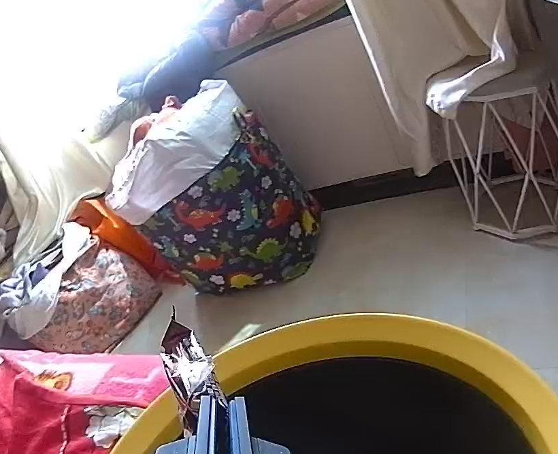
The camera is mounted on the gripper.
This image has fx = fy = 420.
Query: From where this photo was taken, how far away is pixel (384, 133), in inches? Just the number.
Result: 52.6
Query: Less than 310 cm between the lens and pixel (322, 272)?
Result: Yes.
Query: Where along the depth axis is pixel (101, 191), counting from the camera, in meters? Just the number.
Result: 1.690
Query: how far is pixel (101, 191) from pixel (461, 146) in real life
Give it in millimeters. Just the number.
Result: 1410
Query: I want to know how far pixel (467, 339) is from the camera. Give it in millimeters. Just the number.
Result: 215
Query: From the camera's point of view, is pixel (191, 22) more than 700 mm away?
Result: Yes.
